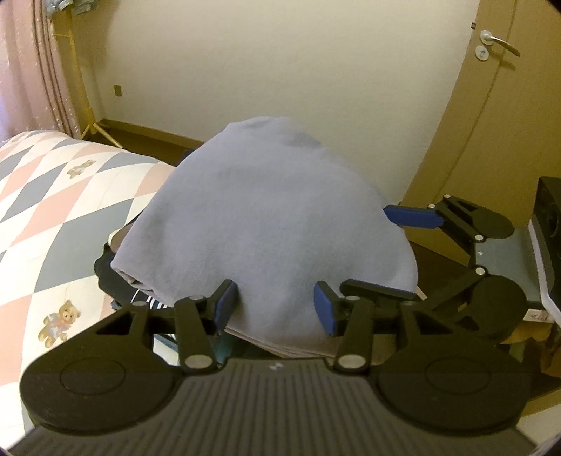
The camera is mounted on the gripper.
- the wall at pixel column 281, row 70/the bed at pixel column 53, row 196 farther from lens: The wall
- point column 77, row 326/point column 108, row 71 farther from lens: Point column 108, row 71
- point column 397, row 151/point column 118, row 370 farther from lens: Point column 397, row 151
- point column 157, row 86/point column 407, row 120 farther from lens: Point column 157, row 86
